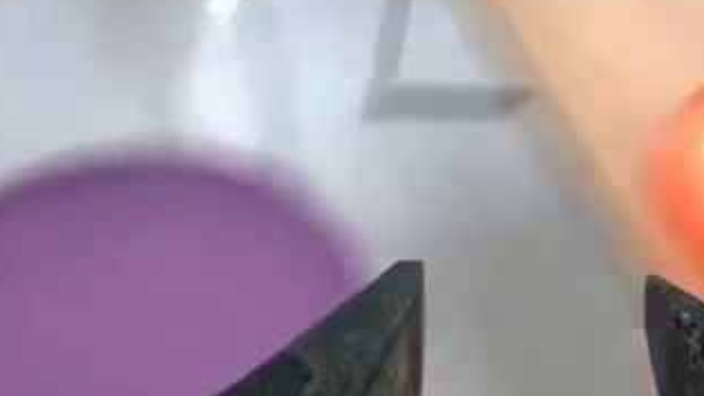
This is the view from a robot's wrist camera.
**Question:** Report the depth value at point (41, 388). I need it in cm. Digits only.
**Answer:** 30.7

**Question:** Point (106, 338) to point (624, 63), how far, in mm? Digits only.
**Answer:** 248

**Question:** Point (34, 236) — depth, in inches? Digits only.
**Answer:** 14.2

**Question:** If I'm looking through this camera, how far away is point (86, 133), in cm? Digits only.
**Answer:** 42.8

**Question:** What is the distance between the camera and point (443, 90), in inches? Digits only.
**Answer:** 20.2

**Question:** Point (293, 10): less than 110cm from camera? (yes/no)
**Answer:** Yes.

